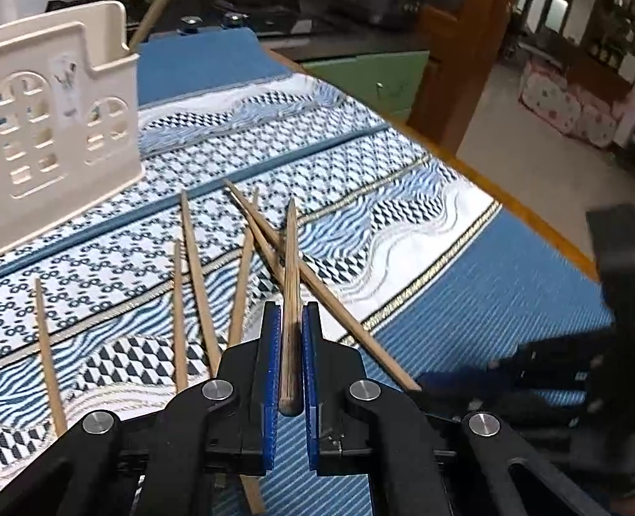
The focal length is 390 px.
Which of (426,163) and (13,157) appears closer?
(13,157)

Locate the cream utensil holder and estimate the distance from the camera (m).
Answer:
(26, 137), 0.183 m

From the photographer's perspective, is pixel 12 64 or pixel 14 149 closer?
pixel 12 64

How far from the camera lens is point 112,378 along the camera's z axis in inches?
7.41

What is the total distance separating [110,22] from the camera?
22.5cm

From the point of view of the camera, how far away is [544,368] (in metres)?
0.188

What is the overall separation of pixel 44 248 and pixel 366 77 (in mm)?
916

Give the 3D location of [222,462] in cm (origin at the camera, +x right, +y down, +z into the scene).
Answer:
(-1.8, 4.1, 6.8)

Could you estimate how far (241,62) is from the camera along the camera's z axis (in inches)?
19.70

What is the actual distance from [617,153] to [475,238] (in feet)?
14.353

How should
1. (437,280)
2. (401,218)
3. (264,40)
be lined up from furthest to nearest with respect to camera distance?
(264,40) > (401,218) > (437,280)

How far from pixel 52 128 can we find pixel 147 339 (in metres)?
0.149

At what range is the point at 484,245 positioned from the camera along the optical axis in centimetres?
34.2

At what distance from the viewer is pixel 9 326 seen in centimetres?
18.4

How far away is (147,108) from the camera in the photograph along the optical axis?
1.240ft

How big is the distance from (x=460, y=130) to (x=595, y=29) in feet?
14.191

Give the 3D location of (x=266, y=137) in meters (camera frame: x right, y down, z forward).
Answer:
(-0.051, -0.121, 0.375)

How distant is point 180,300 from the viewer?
9.04 inches

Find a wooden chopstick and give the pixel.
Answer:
(289, 250)
